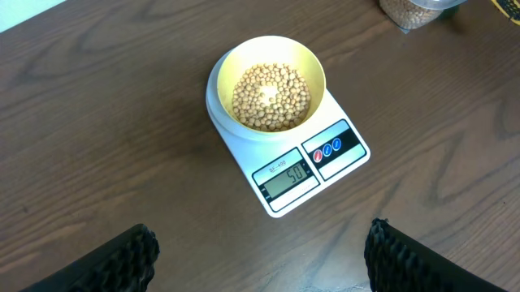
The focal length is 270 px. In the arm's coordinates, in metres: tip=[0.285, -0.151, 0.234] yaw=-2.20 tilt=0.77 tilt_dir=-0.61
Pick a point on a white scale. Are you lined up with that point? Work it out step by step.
White scale: pixel (295, 162)
Where the gripper would land, going straight down: (263, 235)
Error right in the image ≈ 0.039 m
Error up in the image ≈ 0.086 m
Image right, in the arm's axes = (cos(yaw), sin(yaw)) = (cos(-2.20), sin(-2.20)) = (-0.589, -0.808)
Image up, in the arm's axes = (-sin(yaw), cos(yaw)) = (0.808, -0.589)
Move = error right × image right + error up × image up = 0.039 × (-0.589, -0.808) + 0.086 × (0.808, -0.589) = (0.047, -0.082) m
New position = tip + move = (0.285, -0.151) + (0.047, -0.082) = (0.332, -0.233) m
Length of the move = √(0.047² + (-0.082)²) = 0.095 m
Lined up (within 0.02 m)? 0.095 ≥ 0.02, so no
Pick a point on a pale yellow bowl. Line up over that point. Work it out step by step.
Pale yellow bowl: pixel (270, 49)
Where the gripper would land, going straight down: (263, 235)
Error right in the image ≈ 0.007 m
Error up in the image ≈ 0.212 m
Image right, in the arm's axes = (cos(yaw), sin(yaw)) = (cos(-2.20), sin(-2.20)) = (-0.589, -0.808)
Image up, in the arm's axes = (-sin(yaw), cos(yaw)) = (0.808, -0.589)
Move = error right × image right + error up × image up = 0.007 × (-0.589, -0.808) + 0.212 × (0.808, -0.589) = (0.167, -0.131) m
New position = tip + move = (0.285, -0.151) + (0.167, -0.131) = (0.452, -0.282) m
Length of the move = √(0.167² + (-0.131)²) = 0.212 m
Already lined up (within 0.02 m)? 0.212 ≥ 0.02, so no
